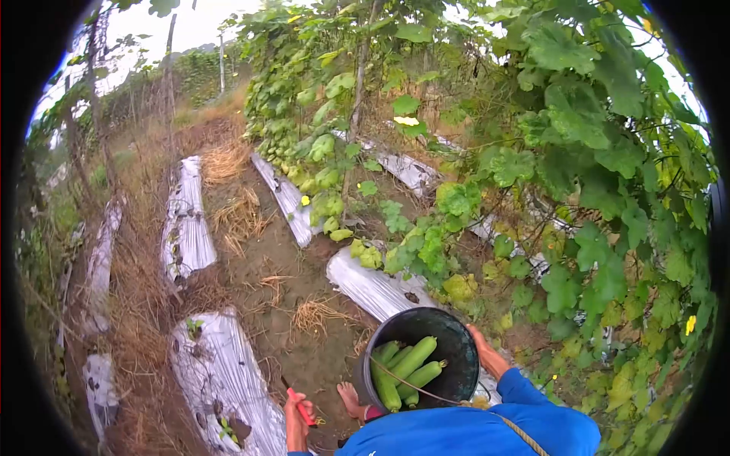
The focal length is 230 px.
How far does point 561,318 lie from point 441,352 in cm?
55.5

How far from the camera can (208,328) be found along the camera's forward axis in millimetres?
1186

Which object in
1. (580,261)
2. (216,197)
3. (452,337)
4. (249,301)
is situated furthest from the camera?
(216,197)

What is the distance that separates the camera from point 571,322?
0.642 meters

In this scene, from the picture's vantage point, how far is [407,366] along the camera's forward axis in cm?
64.9

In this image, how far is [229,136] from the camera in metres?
3.404

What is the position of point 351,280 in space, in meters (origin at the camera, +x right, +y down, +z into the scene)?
(-0.128, 0.298, 1.623)

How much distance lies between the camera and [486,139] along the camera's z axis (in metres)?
0.762

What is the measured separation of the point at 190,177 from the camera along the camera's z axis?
243.1cm

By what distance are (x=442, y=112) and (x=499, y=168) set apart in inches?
17.48

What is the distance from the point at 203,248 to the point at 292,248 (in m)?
0.867

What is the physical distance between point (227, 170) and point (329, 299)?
241.9cm

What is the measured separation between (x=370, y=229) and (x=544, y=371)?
5.213 feet

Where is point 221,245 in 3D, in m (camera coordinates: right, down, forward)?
(-1.387, 0.069, 1.865)

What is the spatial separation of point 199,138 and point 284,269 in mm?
4213

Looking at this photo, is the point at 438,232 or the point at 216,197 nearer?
the point at 438,232

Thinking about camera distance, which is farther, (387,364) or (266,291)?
(266,291)

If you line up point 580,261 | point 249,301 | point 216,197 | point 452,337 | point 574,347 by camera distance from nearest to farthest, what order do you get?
1. point 580,261
2. point 452,337
3. point 574,347
4. point 249,301
5. point 216,197

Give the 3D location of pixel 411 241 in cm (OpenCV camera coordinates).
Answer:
(19.3, 1.6, 108.5)

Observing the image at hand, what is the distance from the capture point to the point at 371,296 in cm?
153.2

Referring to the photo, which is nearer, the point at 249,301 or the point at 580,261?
the point at 580,261

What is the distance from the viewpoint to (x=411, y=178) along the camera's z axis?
2.802 metres

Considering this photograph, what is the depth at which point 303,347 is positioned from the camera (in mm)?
1339
